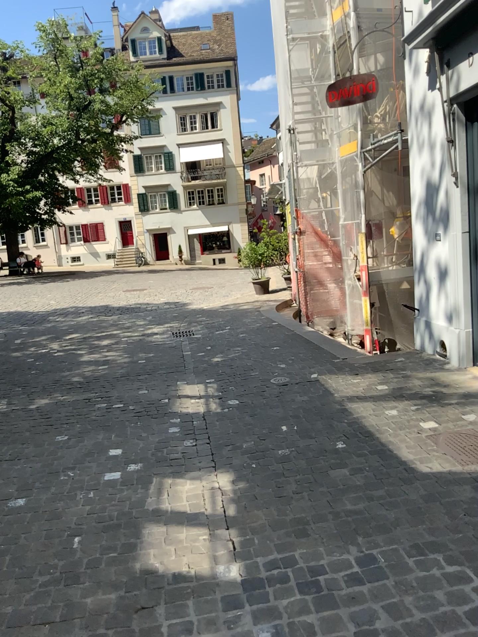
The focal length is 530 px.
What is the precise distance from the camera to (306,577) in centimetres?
226

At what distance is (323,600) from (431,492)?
1002 millimetres

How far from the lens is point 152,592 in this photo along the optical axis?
225cm

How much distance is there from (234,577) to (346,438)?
1.61m

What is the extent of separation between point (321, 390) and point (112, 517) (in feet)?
7.98

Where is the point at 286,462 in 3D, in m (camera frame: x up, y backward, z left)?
(-0.94, -3.41, -0.30)

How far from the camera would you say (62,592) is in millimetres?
2291

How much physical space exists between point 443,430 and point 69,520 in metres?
2.45

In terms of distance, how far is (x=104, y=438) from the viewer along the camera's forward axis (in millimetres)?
4090

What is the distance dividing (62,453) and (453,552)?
2.70m

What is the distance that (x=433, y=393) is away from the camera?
4.45 metres

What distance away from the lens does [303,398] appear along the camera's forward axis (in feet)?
15.3

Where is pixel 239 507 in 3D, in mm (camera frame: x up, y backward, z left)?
(-1047, -2914, 5)

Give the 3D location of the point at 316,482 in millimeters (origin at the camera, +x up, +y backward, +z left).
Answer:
(-968, -3096, -444)

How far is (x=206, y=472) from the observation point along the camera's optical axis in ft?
11.1

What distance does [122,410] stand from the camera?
15.5ft

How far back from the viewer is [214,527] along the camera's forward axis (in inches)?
108
